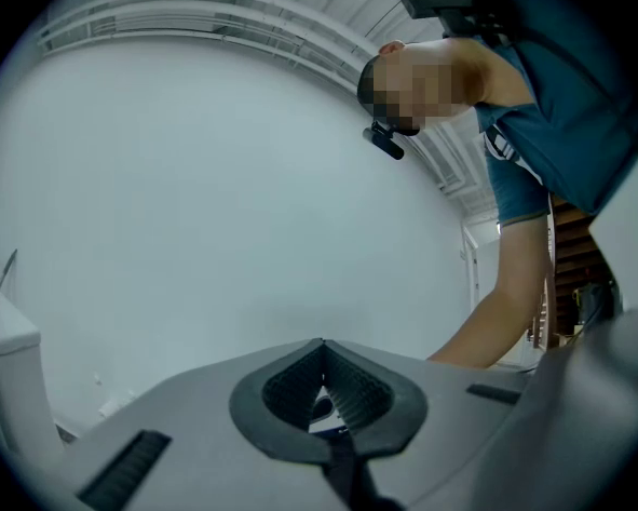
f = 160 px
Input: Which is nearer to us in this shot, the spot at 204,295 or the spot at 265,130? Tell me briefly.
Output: Going with the spot at 204,295.
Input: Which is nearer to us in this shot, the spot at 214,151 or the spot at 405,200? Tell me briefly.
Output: Going with the spot at 214,151.
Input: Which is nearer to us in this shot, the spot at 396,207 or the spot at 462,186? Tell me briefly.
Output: Going with the spot at 396,207.
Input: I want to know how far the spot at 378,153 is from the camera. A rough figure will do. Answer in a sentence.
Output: It's roughly 1083 millimetres from the lens.
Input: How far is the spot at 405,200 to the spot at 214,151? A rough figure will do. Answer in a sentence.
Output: The distance is about 1243 millimetres.
